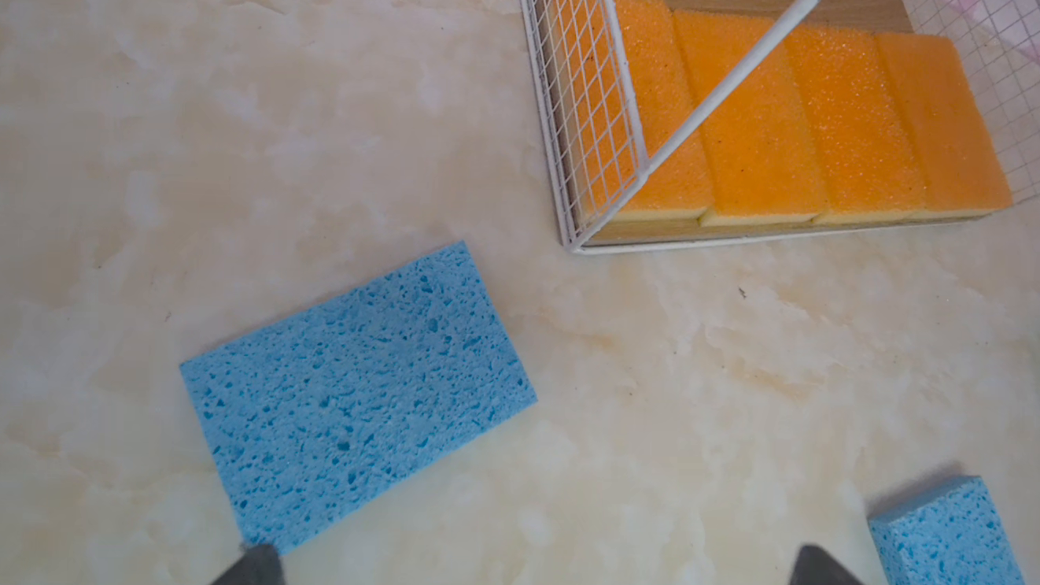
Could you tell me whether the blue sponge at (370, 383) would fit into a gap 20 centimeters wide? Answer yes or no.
Yes.
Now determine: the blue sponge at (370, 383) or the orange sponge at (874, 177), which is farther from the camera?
orange sponge
